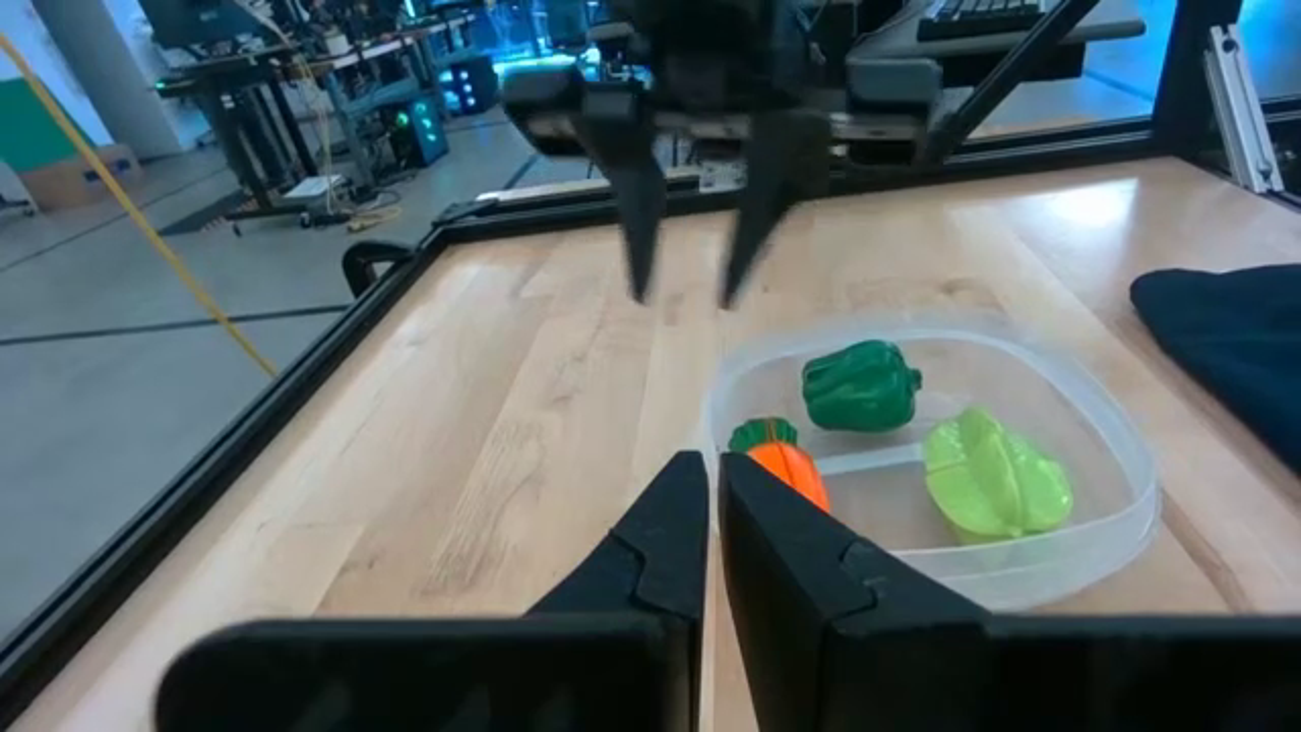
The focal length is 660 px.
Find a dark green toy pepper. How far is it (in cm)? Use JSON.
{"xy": [860, 383], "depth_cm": 33.1}
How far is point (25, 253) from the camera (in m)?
4.064
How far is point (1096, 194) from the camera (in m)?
0.560
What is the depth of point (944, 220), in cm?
56.6
